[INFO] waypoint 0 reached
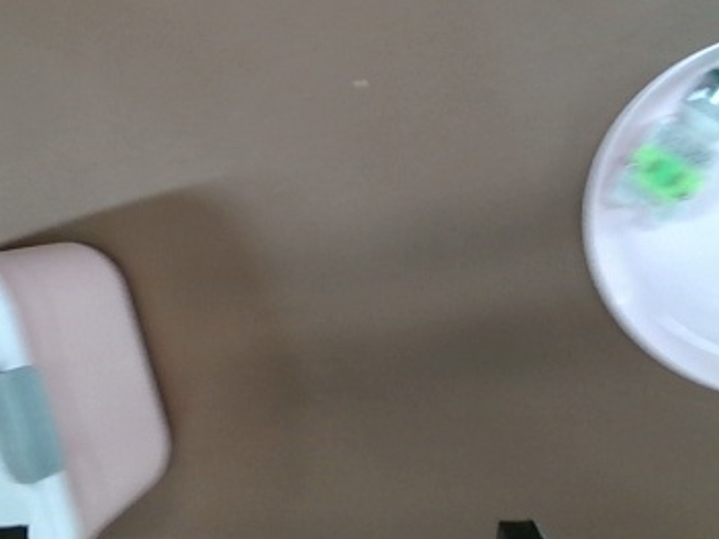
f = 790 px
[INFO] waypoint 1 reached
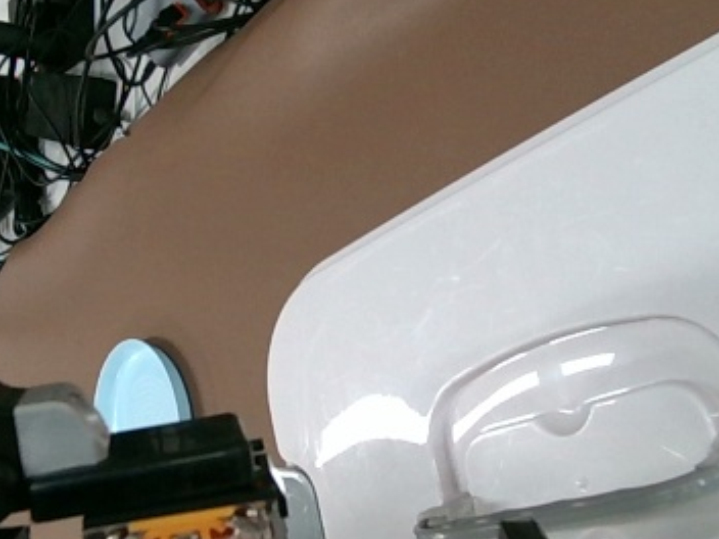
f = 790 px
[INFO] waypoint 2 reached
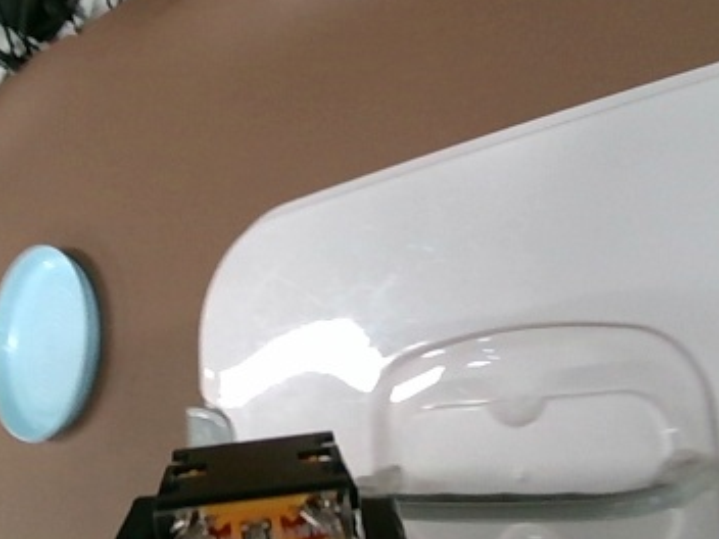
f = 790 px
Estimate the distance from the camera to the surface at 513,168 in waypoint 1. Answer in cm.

28.9

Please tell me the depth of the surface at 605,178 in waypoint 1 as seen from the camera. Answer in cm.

26.3

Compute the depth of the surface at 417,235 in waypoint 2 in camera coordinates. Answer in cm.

30.1

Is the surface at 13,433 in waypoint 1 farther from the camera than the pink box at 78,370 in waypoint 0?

No.

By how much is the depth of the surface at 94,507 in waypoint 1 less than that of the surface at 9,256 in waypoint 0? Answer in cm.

38.2

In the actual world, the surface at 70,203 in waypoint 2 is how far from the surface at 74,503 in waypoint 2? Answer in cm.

28.0

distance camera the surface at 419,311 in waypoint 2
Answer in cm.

29.8

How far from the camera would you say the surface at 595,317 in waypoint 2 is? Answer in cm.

25.5

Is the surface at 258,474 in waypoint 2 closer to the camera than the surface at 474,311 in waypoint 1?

Yes.

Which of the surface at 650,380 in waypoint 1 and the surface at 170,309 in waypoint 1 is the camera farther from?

surface at 170,309 in waypoint 1

